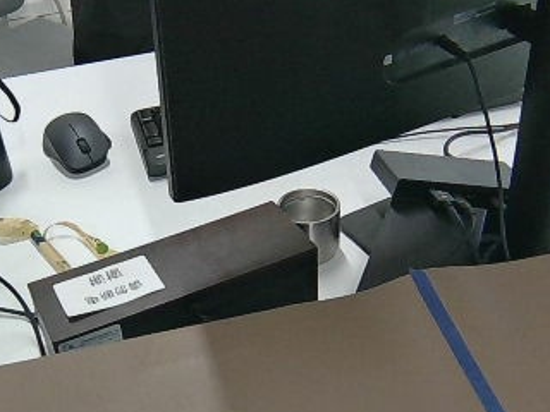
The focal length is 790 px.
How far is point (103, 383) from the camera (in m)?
0.505
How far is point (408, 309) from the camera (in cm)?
52.5
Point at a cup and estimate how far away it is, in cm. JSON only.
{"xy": [313, 210], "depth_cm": 72.9}
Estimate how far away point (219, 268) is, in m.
0.639
